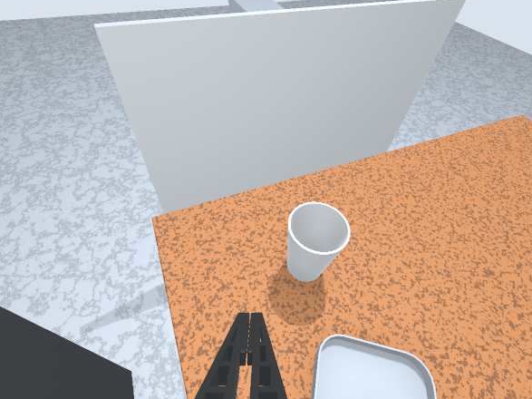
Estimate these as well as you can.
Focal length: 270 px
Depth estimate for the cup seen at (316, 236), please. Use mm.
417 millimetres
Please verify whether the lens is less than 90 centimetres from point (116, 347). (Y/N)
N
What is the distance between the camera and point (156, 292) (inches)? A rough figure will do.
51 inches
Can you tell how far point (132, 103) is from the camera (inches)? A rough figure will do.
25 inches
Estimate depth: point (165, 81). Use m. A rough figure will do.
0.64 metres
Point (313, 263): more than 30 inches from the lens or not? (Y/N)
N
